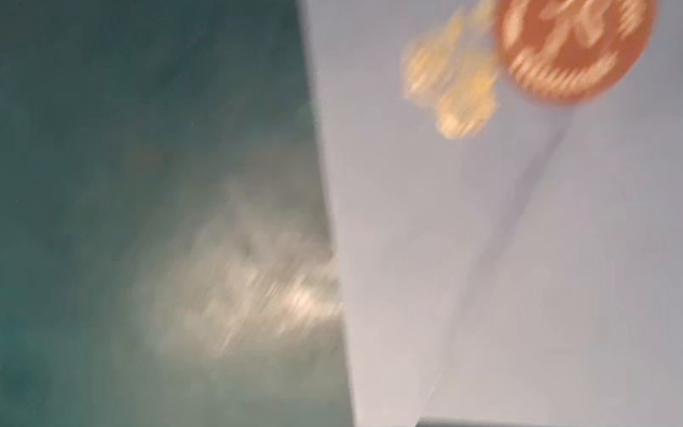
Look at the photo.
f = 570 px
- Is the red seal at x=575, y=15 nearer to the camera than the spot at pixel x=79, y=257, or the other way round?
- The red seal at x=575, y=15.
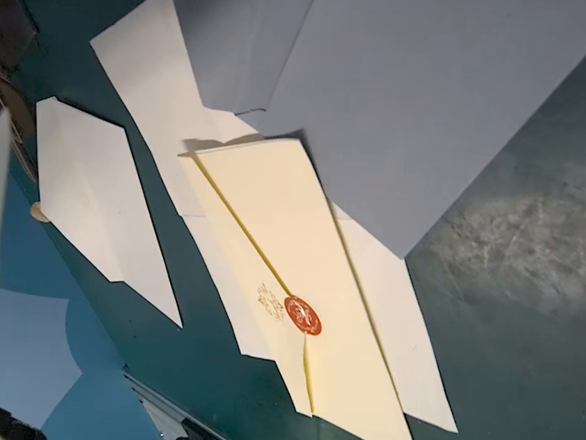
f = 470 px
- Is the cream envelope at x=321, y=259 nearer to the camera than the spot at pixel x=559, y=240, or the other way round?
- The spot at pixel x=559, y=240.
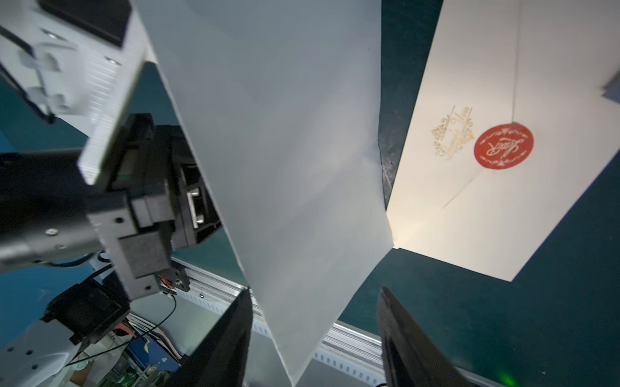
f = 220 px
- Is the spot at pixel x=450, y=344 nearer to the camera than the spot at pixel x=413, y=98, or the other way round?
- The spot at pixel x=413, y=98.
